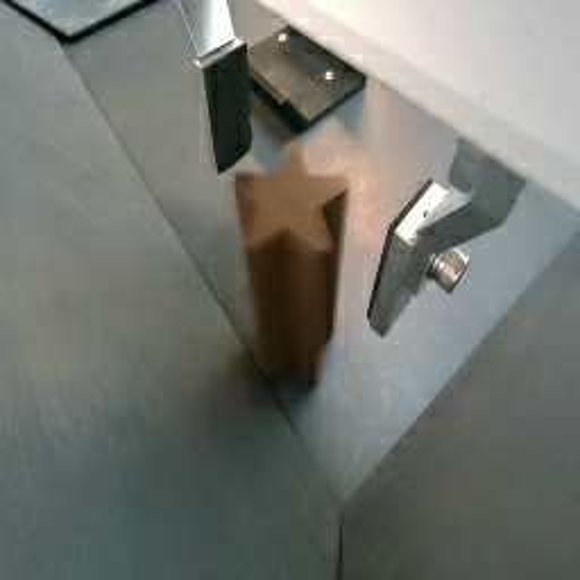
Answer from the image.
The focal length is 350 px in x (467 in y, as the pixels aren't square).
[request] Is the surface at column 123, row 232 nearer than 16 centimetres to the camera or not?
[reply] No
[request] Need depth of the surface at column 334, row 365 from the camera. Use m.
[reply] 0.231 metres
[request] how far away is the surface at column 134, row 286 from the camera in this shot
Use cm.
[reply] 20.6 centimetres
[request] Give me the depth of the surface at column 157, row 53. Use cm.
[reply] 41.3 centimetres
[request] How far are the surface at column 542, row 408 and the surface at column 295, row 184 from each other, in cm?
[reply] 13.7 centimetres
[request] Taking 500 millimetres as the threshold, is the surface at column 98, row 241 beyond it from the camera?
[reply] No
